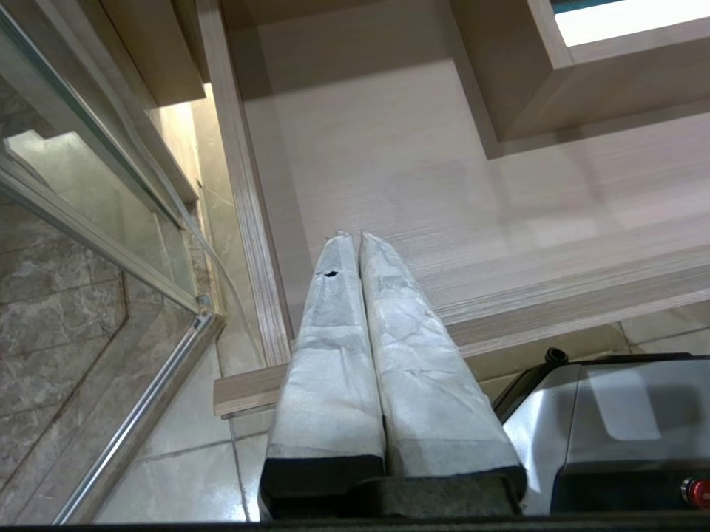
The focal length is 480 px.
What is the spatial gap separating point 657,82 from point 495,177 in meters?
0.16

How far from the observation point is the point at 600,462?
44.2 centimetres

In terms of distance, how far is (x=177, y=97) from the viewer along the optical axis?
1.767ft

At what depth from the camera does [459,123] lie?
506 millimetres

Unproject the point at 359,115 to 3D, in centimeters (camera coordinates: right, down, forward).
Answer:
(0.4, -15.6, 49.9)

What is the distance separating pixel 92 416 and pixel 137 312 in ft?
0.49

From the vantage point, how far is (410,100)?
50.8 cm

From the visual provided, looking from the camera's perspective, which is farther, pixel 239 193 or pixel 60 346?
pixel 60 346

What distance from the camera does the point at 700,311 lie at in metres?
0.74

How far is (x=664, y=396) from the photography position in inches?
18.21

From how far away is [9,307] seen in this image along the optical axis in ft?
2.09

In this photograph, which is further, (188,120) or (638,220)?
(188,120)

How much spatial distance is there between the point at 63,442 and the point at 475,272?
570 millimetres

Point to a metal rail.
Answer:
[136, 414]

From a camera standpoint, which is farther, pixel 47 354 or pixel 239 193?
pixel 47 354

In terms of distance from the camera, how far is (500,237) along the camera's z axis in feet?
1.56

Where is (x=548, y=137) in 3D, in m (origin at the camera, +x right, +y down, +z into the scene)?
(0.198, -0.133, 0.510)

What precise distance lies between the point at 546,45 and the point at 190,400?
1.931ft
